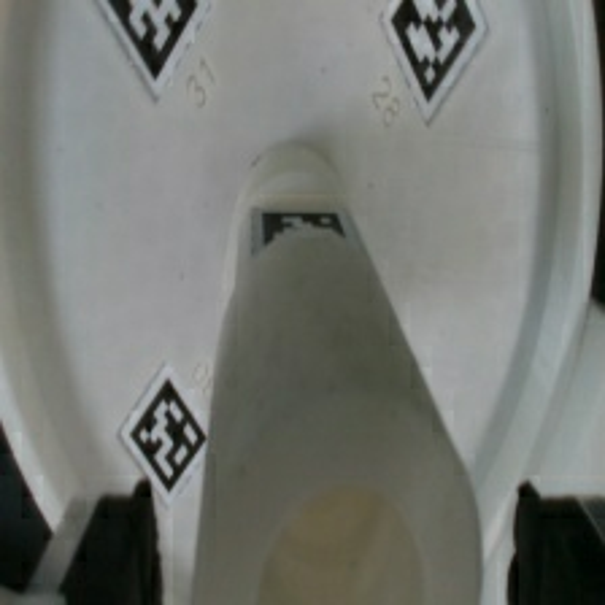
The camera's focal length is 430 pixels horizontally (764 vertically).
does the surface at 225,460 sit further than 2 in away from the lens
Yep
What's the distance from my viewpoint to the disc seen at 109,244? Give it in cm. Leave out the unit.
14.7
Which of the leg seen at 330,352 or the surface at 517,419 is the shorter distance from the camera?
leg seen at 330,352
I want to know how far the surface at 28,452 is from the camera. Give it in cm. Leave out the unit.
14.8
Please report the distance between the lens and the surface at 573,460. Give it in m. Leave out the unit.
0.153
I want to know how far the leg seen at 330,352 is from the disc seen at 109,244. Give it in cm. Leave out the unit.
11.2
